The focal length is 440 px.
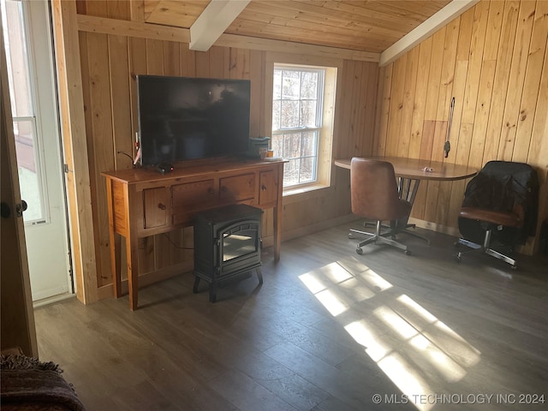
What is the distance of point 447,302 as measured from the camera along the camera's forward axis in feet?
10.7

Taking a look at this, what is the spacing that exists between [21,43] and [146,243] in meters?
1.58

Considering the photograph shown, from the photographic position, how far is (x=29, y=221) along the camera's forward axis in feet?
9.67

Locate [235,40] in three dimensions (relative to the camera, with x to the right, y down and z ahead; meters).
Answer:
(-0.32, -1.36, 3.65)

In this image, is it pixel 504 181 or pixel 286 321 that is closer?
pixel 286 321

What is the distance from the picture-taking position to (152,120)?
119 inches

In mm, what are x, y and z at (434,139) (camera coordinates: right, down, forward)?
(1805, -746, 4957)

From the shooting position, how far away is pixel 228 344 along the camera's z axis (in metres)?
2.65

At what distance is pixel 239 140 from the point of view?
12.1 ft

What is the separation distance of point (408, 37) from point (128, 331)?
4092 millimetres

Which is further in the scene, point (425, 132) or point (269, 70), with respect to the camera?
point (425, 132)

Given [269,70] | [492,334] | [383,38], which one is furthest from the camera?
[383,38]

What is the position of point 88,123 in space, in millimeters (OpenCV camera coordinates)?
(-1227, -541, 2918)

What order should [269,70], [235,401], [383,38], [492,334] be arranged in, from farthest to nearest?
1. [383,38]
2. [269,70]
3. [492,334]
4. [235,401]

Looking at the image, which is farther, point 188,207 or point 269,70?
point 269,70

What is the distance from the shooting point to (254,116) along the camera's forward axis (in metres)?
4.00

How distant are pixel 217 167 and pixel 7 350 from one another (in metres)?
1.95

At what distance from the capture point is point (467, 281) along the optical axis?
12.0 feet

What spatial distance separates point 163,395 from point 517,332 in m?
2.24

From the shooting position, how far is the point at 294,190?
4734 millimetres

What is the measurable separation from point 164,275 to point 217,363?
126 cm

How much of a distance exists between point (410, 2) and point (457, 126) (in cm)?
141

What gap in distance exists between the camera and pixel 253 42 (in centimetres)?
380
